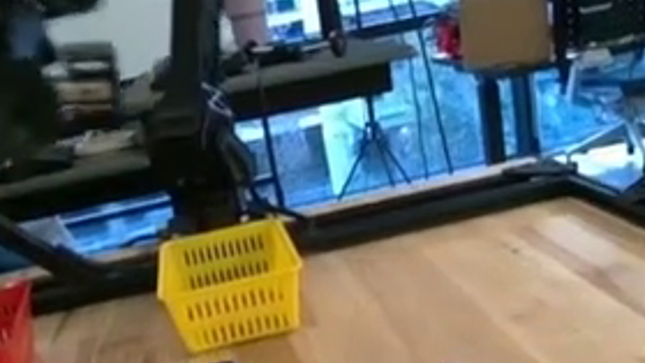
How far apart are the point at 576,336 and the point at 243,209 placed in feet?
1.204

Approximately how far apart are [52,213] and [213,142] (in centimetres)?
49.9

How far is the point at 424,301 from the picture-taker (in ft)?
1.995

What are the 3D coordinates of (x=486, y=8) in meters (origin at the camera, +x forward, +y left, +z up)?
(2.461, -0.509, 0.534)

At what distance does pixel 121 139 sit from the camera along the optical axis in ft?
4.033

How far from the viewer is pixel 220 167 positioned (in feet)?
2.386

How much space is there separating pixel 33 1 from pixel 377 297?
0.351 meters

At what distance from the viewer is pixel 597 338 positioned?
19.75 inches

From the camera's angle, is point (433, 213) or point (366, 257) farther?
point (433, 213)

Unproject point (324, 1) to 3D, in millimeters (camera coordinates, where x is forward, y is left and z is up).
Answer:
(1569, -1, 358)

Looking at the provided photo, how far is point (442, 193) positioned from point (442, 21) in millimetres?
2267

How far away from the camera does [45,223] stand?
1.114m

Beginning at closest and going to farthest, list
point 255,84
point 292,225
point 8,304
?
point 8,304
point 292,225
point 255,84

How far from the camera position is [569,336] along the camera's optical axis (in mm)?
511

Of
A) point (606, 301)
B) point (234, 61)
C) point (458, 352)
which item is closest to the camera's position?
point (458, 352)

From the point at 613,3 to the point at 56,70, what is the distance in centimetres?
220.7

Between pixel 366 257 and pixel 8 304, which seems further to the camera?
pixel 366 257

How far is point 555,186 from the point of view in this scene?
0.815m

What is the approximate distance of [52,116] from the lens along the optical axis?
0.461 meters

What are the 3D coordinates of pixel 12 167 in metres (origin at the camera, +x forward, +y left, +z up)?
(1.144, 0.480, 0.020)

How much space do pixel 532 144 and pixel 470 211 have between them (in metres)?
3.108

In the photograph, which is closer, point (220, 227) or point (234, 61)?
point (220, 227)

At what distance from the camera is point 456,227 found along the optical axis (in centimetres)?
77.7
